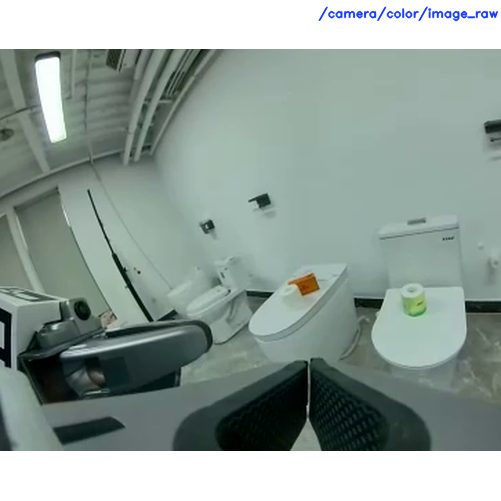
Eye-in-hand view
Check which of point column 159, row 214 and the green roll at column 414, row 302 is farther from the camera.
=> Point column 159, row 214
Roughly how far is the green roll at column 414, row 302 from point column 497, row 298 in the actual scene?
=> ~80.0 cm
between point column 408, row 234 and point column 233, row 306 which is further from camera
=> Point column 233, row 306
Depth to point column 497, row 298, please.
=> ~65.3 cm
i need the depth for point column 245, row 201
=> ~199.7 cm
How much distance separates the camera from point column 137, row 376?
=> ~12.9 cm
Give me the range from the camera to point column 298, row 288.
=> ~109.6 cm
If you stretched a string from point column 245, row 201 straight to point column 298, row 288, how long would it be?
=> ~116.2 cm
